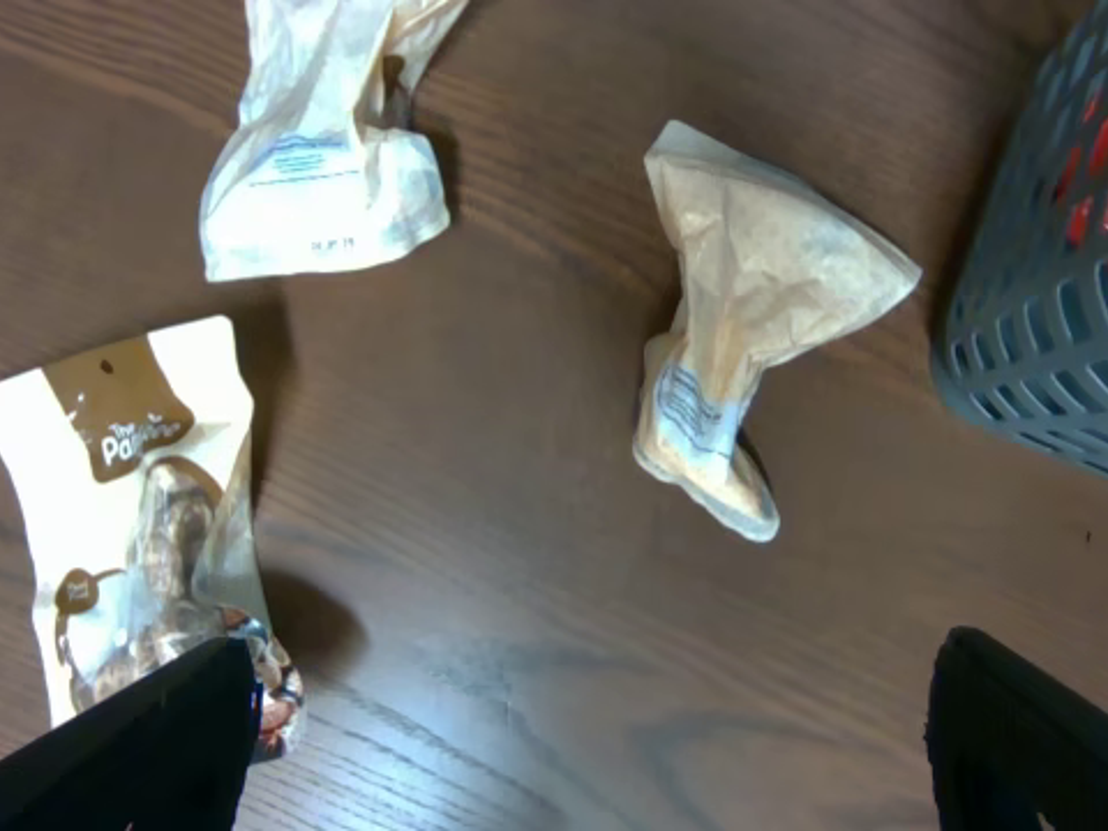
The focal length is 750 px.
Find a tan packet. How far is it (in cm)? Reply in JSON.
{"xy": [799, 275], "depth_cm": 37.3}
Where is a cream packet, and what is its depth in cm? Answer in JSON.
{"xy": [322, 197], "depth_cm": 36.2}
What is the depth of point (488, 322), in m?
0.405
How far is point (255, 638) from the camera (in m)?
0.344
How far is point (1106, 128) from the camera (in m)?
0.285
